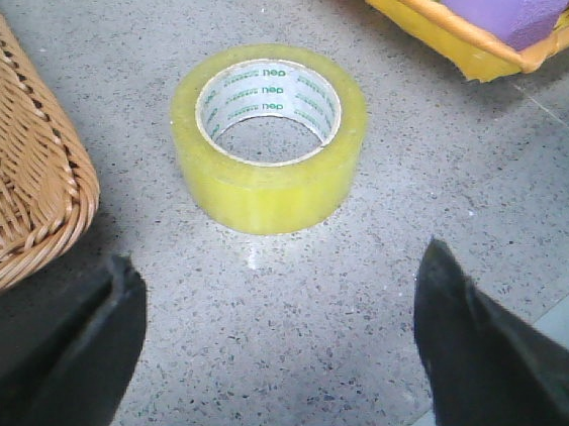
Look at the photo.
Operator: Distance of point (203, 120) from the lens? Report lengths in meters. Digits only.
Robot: 0.284
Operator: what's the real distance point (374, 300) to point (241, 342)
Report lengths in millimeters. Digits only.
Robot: 74
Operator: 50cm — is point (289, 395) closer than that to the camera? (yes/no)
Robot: Yes.
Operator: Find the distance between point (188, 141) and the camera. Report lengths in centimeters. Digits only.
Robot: 26.3
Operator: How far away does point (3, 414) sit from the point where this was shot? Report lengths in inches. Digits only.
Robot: 2.6
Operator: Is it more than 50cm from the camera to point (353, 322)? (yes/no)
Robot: No.
